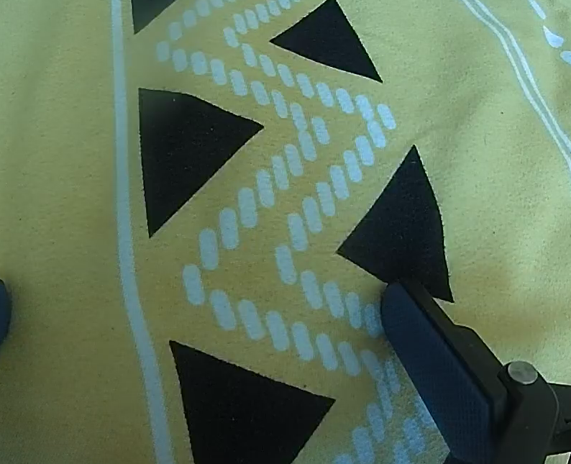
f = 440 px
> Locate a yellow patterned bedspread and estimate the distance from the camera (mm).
column 56, row 121, 107 mm
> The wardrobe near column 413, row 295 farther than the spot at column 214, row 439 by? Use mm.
wardrobe not found
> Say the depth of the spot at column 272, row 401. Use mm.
89 mm
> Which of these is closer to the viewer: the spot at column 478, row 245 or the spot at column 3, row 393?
the spot at column 3, row 393
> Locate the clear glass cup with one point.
no clear glass cup in this image
